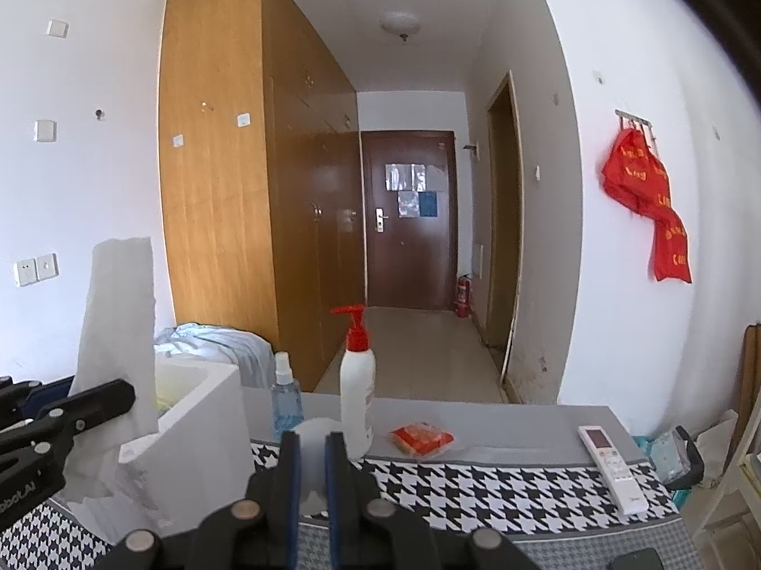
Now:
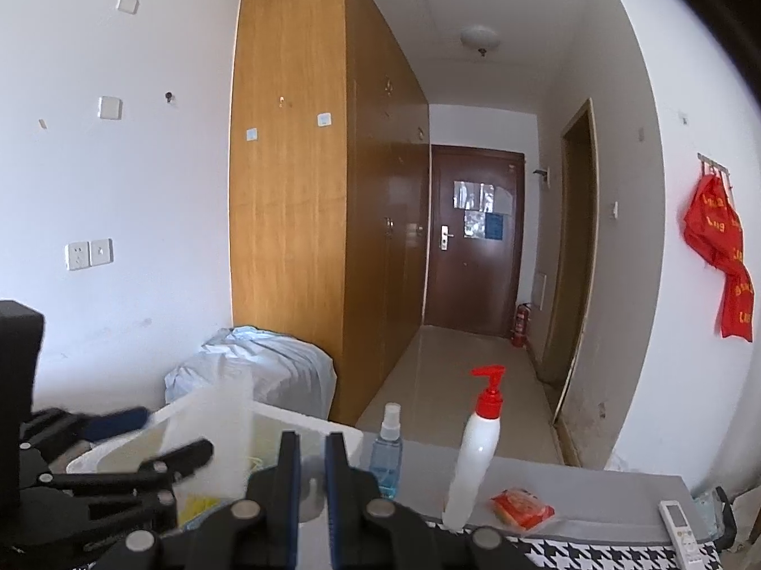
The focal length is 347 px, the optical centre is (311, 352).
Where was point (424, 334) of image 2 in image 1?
[368, 315]
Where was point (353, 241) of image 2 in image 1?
[279, 230]
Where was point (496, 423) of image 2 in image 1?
[366, 354]
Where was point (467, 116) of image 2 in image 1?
[395, 100]
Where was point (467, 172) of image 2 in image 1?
[397, 155]
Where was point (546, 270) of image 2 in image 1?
[481, 240]
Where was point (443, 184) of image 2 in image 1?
[375, 168]
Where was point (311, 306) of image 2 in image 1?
[245, 296]
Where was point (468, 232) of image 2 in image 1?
[402, 212]
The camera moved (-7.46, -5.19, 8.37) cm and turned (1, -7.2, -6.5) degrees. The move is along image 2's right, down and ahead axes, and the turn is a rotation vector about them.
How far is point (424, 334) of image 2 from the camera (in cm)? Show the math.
Match in image 1: (368, 315)
Lens distortion: small
Without the rotation = (368, 315) rotated by (-1, 7.2, 6.5) degrees = (417, 329)
Shift in x = 417 - 424 = -7 px, too small to triangulate
Estimated depth ~ 346.8 cm
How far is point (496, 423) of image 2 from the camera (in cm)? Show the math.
Match in image 1: (366, 354)
Lens distortion: too large to triangulate
Estimated depth ~ 31.2 cm
